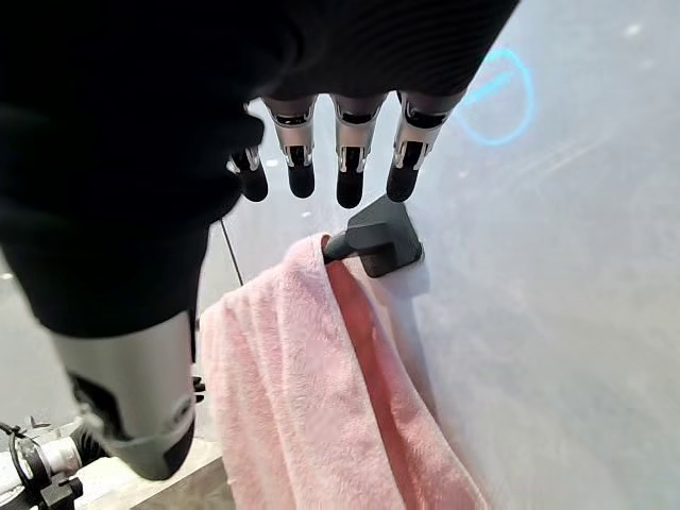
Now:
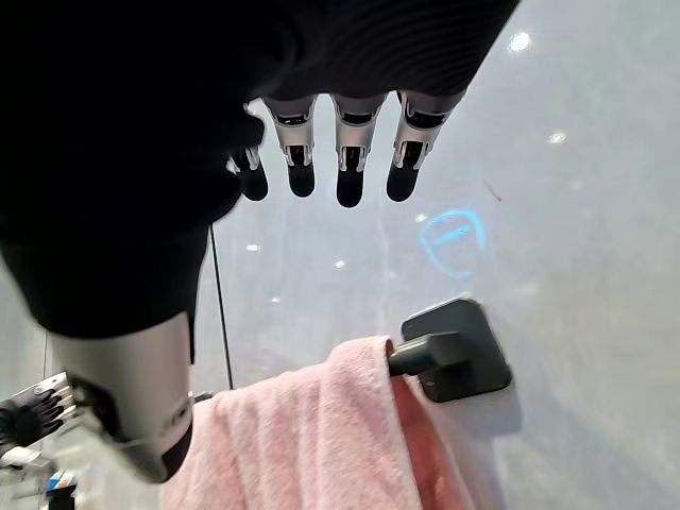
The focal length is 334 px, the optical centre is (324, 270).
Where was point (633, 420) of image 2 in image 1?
[502, 272]
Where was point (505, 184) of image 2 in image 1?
hidden
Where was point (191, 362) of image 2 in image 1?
on the gripper
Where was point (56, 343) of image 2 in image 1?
on the gripper
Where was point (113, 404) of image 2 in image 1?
on the gripper
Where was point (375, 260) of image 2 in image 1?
hidden
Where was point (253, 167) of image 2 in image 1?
on the gripper
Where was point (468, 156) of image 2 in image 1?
hidden
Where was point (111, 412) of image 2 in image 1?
on the gripper
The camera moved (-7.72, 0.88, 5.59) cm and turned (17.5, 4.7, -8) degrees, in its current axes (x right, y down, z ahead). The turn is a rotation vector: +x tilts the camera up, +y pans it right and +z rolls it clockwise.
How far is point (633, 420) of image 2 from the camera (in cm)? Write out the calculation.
Match in image 1: (502, 272)
Lens distortion: small
Without the rotation = (502, 272) rotated by (-17.5, -4.7, 8) degrees = (468, 399)
Shift in x = 468 - 633 = -165 px
Pixels from centre = 468 - 324 = 144 px
Depth = (focal length * move right - pixels from centre * move ahead) / shift = (334 * (-7.72) - 144 * 5.59) / (-165) = (-2578.48 - 804.96) / (-165) = -3383.44 / (-165) = 20.5 cm
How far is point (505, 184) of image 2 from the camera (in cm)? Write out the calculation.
Match in image 1: hidden, so can't triangulate
Depth ~ 29.3 cm
